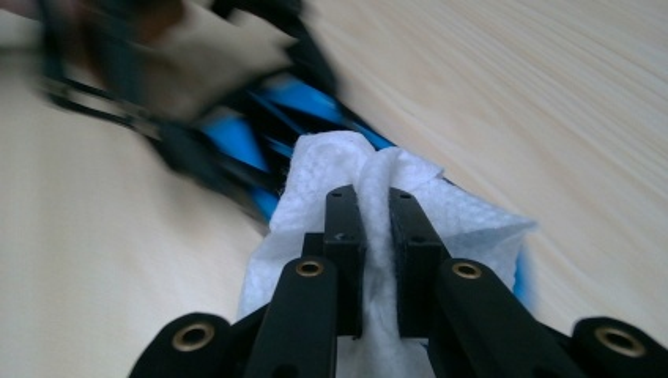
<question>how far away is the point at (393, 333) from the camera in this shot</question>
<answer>7.9 centimetres</answer>
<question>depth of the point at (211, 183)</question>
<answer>13.8 centimetres</answer>
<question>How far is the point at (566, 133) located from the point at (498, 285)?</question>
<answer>15.5 centimetres</answer>
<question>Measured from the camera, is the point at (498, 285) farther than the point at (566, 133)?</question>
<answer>no</answer>
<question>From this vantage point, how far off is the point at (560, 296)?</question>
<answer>12.9 centimetres</answer>
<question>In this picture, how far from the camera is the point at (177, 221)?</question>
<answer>15.3 centimetres</answer>
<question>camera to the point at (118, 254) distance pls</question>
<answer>14.4 centimetres</answer>
